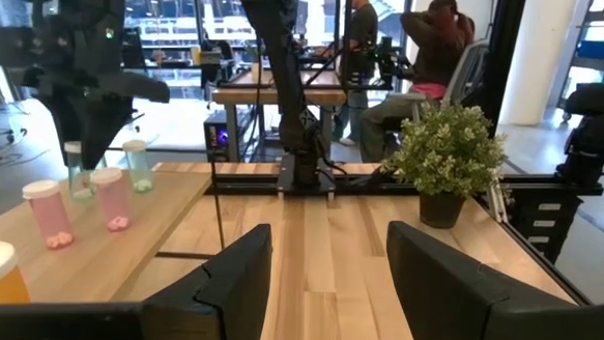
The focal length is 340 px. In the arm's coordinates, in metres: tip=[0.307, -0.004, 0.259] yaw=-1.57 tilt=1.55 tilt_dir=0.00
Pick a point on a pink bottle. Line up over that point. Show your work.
Pink bottle: at (41, 193)
Going straight down, the gripper lands: below the picture
Error right in the picture ≈ -0.233 m
Error up in the picture ≈ 0.170 m
Picture right, in the arm's axes = (cos(yaw), sin(yaw)) = (cos(-1.57), sin(-1.57)) = (0.001, -1.000)
Picture up, in the arm's axes = (-sin(yaw), cos(yaw)) = (1.000, 0.001)
Move = error right * picture right + error up * picture up = -0.233 * (0.001, -1.000) + 0.170 * (1.000, 0.001) = (0.170, 0.233) m
New position = tip + move = (0.307, -0.004) + (0.170, 0.233) = (0.477, 0.229) m
Distance to move = sqrt(0.170^2 + 0.233^2) = 0.288 m
Lined up before the move (within 0.02 m)? 0.288 >= 0.02, so no
